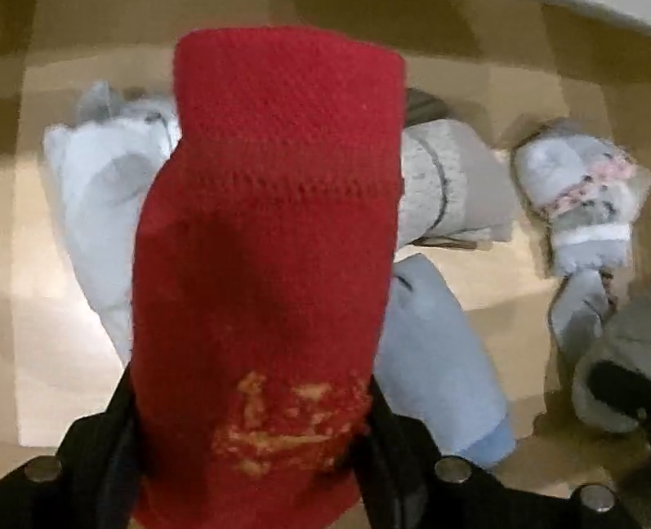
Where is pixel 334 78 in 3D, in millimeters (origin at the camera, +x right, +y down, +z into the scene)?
(2, -30, 78)

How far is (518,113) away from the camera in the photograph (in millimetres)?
287

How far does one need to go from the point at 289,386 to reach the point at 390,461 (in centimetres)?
2.3

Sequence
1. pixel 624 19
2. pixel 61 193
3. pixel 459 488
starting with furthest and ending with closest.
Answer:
pixel 61 193 > pixel 624 19 > pixel 459 488

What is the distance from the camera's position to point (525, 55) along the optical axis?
29.6cm

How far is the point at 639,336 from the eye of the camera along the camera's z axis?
0.212 metres

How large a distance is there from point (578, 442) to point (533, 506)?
18.8 cm

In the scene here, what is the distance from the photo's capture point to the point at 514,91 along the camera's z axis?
28.9 centimetres

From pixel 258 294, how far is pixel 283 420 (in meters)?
0.025

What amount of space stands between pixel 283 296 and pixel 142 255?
0.028 m

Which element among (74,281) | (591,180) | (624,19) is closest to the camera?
(624,19)

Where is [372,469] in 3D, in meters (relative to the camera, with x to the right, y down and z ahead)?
(0.010, 0.039, 0.091)

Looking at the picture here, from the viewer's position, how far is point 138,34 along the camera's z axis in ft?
0.753

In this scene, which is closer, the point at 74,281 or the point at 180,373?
the point at 180,373

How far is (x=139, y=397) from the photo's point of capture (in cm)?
9.4

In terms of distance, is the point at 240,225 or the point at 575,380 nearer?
the point at 240,225

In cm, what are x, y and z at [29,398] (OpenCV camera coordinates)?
(-13.4, 6.5, 19.8)

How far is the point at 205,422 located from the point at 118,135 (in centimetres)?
13.4

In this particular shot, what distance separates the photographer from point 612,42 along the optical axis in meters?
0.293

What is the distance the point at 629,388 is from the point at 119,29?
31.0 cm

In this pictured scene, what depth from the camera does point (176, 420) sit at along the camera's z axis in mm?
90

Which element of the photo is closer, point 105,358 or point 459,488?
point 459,488

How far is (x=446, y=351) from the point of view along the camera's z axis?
20.0 centimetres
